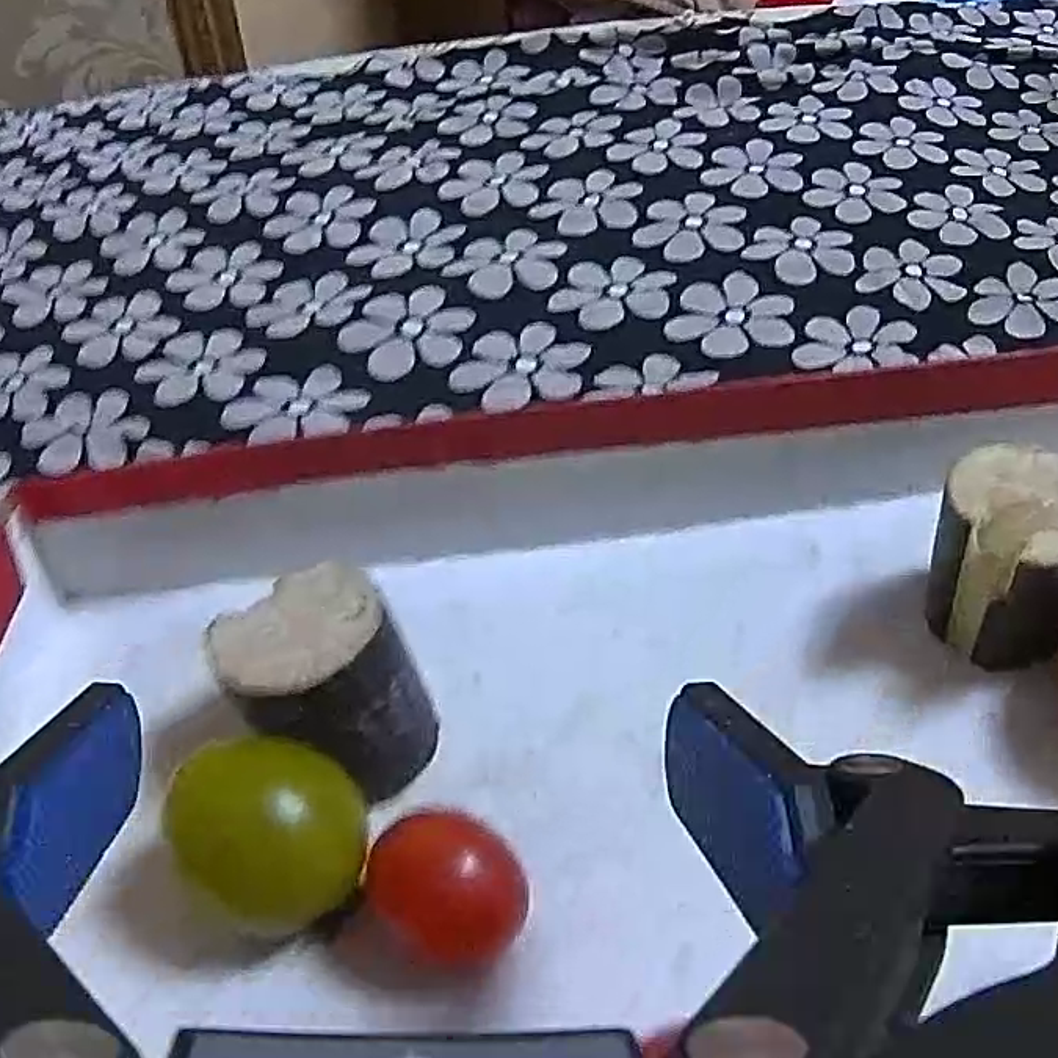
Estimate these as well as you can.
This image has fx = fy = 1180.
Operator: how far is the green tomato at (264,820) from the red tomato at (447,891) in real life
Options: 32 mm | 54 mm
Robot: 32 mm
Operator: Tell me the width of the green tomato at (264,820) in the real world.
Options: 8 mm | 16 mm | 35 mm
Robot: 35 mm
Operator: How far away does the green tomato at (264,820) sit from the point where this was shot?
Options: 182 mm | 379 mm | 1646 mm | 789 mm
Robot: 182 mm
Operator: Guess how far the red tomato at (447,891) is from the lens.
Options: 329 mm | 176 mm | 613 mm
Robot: 176 mm
